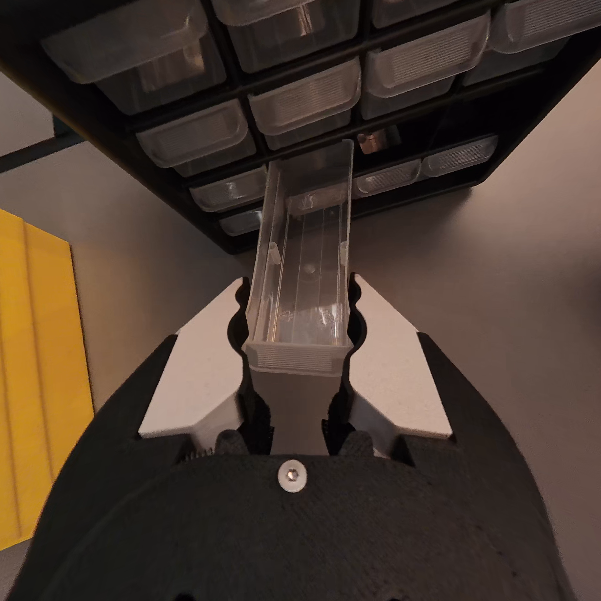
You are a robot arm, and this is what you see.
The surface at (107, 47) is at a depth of 9 cm.
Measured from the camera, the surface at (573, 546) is 20 cm away.
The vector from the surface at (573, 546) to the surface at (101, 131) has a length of 41 cm.
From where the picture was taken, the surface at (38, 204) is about 32 cm away.
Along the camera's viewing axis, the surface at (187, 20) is 9 cm out.
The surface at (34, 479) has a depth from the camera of 20 cm.
